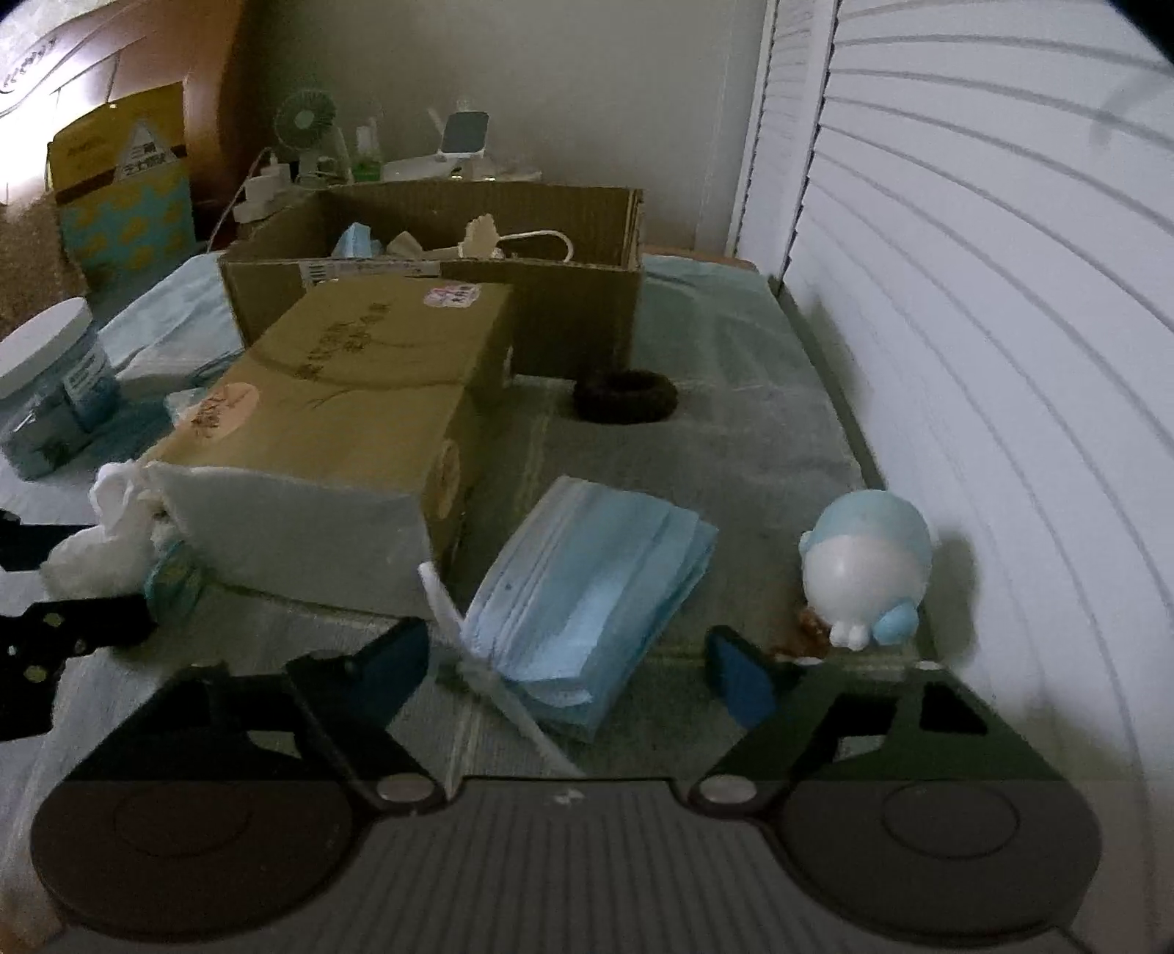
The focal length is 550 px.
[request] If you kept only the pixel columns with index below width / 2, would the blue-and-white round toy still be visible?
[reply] no
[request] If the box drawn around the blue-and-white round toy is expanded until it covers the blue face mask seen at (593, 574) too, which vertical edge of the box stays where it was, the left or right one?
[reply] right
